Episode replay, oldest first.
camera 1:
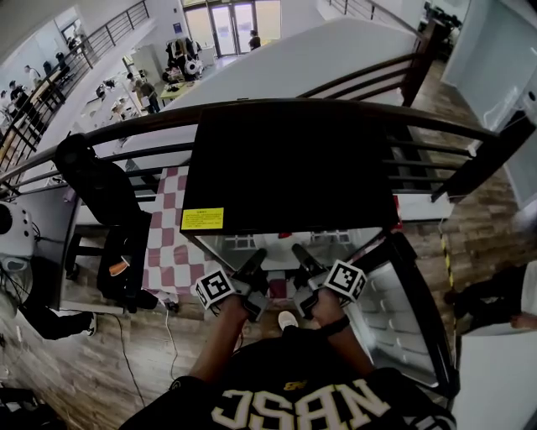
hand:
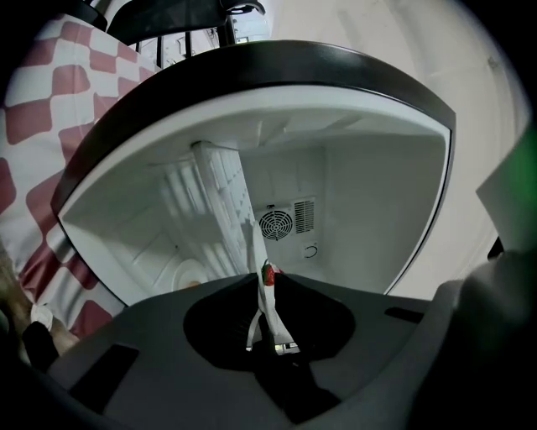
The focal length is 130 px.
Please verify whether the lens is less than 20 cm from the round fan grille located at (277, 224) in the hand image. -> nope
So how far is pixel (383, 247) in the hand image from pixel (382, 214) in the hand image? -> 4.8 cm
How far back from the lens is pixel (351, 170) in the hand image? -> 18.2 cm
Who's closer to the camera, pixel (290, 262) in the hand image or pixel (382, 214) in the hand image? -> pixel (382, 214) in the hand image
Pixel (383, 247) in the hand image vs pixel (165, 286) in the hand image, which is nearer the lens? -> pixel (383, 247) in the hand image
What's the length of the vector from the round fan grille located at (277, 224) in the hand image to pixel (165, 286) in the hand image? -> 28.0 cm
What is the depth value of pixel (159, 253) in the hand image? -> 21.1 cm
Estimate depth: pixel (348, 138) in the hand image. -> 16.2 cm
